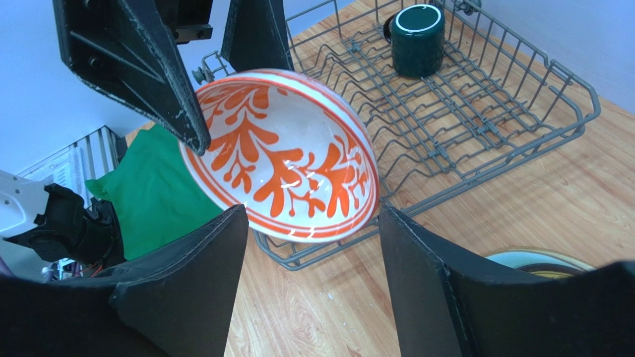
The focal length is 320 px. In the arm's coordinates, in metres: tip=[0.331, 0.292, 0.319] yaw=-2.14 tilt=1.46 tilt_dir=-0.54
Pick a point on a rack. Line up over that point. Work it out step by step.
Rack: at (462, 123)
Spot straight below the gripper: (362, 321)
Gap right in the image ≈ 0.179 m
Gap up in the image ≈ 0.280 m
Image right, in the arm's axes = (cos(yaw), sin(yaw)) = (cos(-2.14), sin(-2.14)) = (-0.539, -0.842)
Image up, in the arm's axes = (-sin(yaw), cos(yaw)) = (0.842, -0.539)
Move = gap right × image right + gap up × image up = 0.179 × (-0.539, -0.842) + 0.280 × (0.842, -0.539) = (0.139, -0.302) m
New position = tip + move = (0.331, 0.292) + (0.139, -0.302) = (0.470, -0.010) m
Distance to move = √(0.139² + (-0.302)²) = 0.332 m
Already lined up (within 0.02 m)? 0.332 ≥ 0.02, so no
